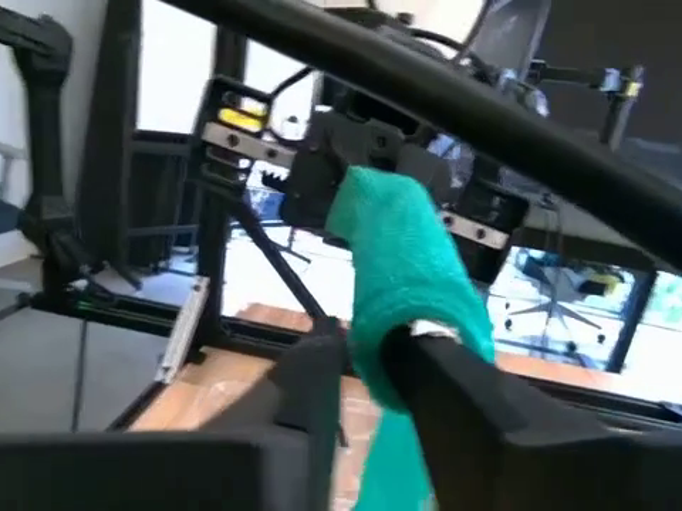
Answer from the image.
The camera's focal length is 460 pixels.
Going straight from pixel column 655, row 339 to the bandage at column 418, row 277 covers 375.2 centimetres.
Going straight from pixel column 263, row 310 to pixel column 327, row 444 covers 72.6 centimetres.
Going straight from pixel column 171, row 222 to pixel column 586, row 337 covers 265.8 centimetres.
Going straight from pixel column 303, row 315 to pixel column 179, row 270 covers 230.7 centimetres.
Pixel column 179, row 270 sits 290.3 centimetres from the camera.
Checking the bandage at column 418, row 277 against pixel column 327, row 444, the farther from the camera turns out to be the bandage at column 418, row 277.
